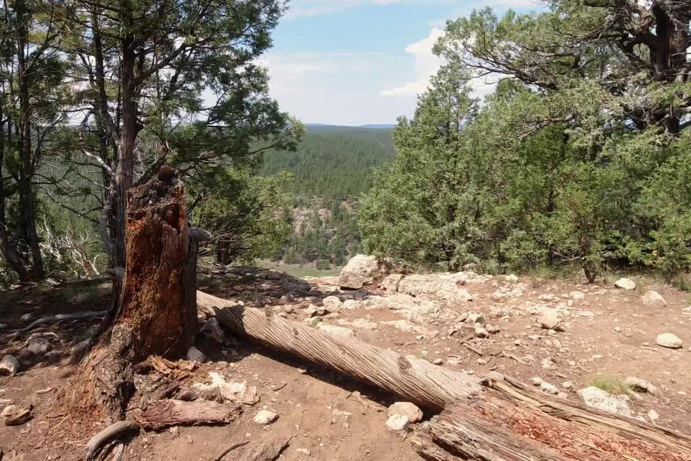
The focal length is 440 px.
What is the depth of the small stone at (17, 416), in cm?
355.7
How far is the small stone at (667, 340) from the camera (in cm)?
474.6
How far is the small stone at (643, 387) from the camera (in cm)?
394.7
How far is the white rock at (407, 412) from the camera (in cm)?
359.8
